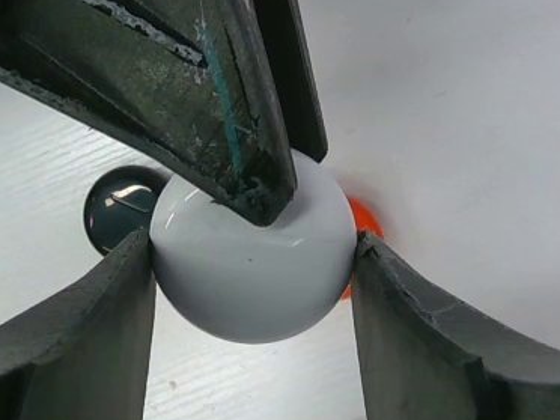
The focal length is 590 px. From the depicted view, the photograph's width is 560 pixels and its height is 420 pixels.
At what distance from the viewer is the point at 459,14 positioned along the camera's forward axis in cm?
27.3

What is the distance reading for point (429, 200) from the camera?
0.278m

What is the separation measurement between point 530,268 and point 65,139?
236 mm

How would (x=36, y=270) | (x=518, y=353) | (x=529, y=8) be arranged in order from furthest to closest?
(x=36, y=270) > (x=529, y=8) > (x=518, y=353)

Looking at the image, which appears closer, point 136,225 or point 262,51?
point 262,51

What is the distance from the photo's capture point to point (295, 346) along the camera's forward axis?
288 mm

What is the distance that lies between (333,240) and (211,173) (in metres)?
0.032

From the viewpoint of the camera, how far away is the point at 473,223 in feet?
0.905

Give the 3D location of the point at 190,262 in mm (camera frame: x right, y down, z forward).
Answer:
(-20, 12, 132)

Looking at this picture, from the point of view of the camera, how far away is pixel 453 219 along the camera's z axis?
0.909 ft

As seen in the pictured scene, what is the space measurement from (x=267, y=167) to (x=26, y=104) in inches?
9.13

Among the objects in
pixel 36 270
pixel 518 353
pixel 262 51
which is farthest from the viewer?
pixel 36 270

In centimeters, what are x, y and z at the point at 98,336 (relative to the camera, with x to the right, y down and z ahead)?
(-2.8, 2.0, 9.2)

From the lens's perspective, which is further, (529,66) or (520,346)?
(529,66)

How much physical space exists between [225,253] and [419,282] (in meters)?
0.043

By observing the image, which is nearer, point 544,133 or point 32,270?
point 544,133

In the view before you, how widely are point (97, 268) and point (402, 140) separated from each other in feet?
0.633

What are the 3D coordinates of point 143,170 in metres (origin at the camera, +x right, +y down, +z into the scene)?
(-0.066, -0.019, 0.281)

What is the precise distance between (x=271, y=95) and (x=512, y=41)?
20.2 cm

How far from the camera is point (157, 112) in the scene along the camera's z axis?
0.116m

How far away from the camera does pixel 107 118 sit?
0.383ft

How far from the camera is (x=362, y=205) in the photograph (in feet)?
0.896

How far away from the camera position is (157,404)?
291 mm
